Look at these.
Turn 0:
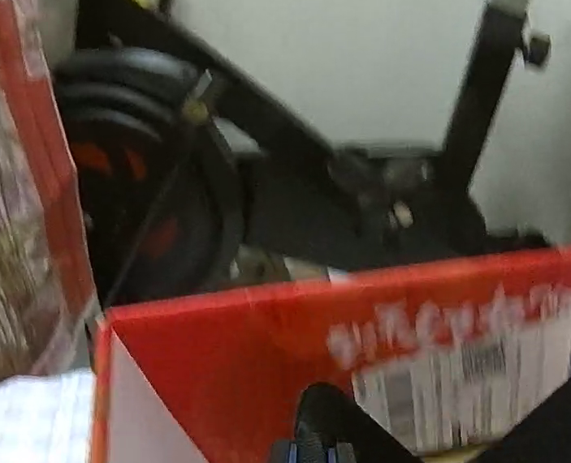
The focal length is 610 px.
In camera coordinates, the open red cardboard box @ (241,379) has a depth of 259 mm.
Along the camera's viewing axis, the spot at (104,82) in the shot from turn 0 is 882 mm out.
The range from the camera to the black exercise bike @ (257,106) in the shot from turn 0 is 907 mm.
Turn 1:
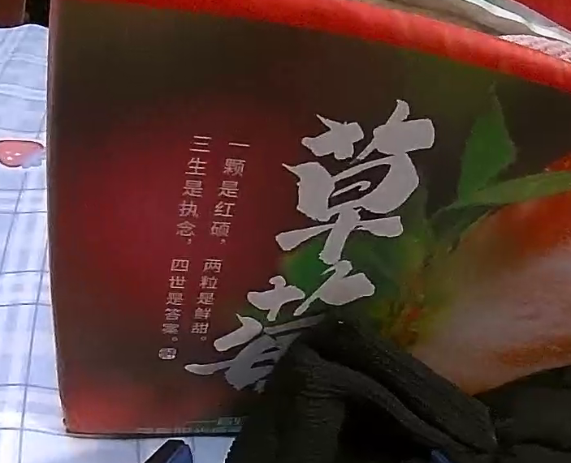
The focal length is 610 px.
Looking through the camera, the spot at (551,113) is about 117 mm away.
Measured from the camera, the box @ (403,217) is 128 mm away.
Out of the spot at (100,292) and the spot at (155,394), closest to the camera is the spot at (100,292).
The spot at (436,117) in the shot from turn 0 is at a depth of 1148 mm.
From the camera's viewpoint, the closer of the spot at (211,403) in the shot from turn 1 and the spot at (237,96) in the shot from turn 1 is the spot at (237,96) in the shot from turn 1.
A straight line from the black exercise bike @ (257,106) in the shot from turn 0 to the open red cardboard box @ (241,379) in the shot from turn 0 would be 696 mm long.
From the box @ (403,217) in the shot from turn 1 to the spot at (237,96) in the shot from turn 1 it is 46 mm.
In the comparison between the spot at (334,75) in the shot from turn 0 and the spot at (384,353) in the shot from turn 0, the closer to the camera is the spot at (384,353) in the shot from turn 0.
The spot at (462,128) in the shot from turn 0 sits 860 mm from the camera.
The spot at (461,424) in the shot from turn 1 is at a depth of 149 mm.
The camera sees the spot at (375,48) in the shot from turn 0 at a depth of 1094 mm.
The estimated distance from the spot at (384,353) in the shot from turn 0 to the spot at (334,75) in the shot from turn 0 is 937 mm.
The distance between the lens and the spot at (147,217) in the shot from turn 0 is 992 mm.
